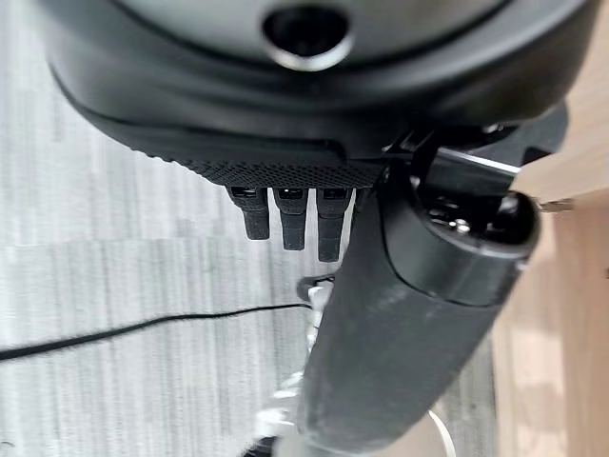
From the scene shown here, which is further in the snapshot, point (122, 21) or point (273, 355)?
point (273, 355)

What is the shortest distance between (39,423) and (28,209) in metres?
0.45

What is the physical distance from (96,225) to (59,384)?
0.35 meters

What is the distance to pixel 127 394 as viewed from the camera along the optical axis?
62.0 centimetres

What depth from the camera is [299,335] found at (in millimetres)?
651

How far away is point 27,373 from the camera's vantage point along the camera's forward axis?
0.60 meters

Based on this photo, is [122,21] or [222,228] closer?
[122,21]

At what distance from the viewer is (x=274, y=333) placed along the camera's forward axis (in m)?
0.65

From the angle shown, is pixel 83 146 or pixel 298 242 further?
pixel 83 146

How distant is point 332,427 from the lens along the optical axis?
0.261ft

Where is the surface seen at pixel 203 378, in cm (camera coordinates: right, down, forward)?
(-25.6, 30.3, 63.5)

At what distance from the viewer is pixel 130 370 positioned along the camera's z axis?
621 mm

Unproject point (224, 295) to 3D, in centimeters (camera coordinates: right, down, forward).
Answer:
(-21.1, 12.2, 63.7)

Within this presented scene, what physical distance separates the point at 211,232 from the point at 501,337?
26.57 inches

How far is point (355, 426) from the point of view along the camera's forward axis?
3.02 inches

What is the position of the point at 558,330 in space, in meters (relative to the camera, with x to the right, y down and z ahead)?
(0.517, 0.195, 0.626)

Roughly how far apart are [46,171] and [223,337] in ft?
1.69

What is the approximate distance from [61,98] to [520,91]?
0.85 metres

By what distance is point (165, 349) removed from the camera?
627mm

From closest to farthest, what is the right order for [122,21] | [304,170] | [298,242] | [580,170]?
[122,21], [304,170], [298,242], [580,170]

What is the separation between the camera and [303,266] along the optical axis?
65.0cm

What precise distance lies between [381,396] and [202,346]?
65.7cm

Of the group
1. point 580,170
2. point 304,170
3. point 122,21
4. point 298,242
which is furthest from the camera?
point 580,170
